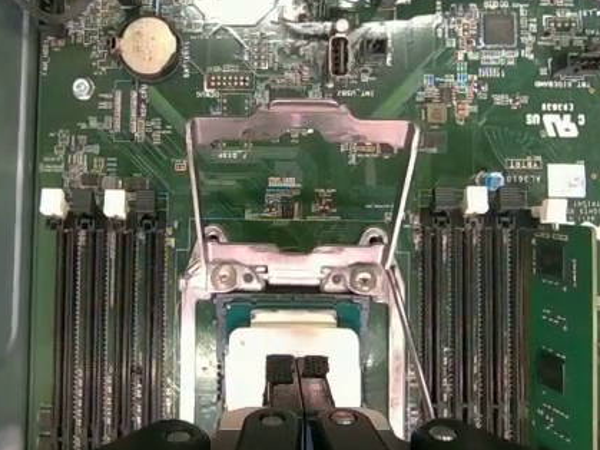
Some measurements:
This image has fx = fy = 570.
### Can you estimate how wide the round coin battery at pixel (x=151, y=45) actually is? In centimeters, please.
2.4 cm.

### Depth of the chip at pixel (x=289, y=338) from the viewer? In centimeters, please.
18.1 cm.

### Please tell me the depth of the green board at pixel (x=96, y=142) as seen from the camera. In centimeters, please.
19.9 cm.

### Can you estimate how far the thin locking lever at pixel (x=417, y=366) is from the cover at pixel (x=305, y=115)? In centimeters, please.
9.3 cm.

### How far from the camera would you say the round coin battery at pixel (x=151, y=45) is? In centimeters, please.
19.5 cm.

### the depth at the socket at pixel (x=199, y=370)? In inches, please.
7.5 in.

